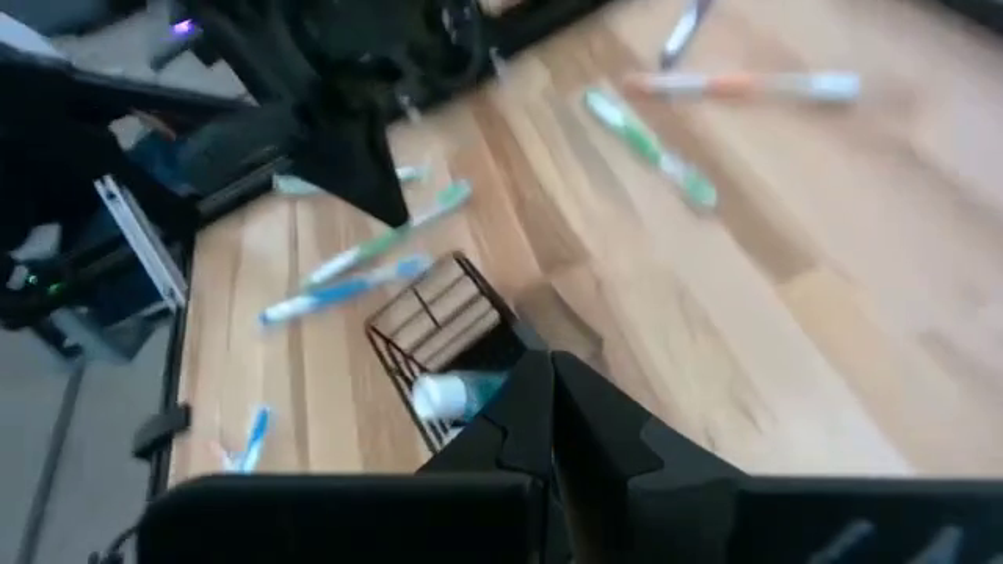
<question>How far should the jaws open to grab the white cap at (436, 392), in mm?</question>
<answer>28 millimetres</answer>
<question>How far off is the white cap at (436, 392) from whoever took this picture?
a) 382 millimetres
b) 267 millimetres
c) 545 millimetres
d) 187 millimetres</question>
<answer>b) 267 millimetres</answer>
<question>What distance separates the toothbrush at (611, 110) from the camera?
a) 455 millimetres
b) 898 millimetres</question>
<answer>a) 455 millimetres</answer>
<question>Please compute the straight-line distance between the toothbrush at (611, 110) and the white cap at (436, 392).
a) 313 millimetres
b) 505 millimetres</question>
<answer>a) 313 millimetres</answer>
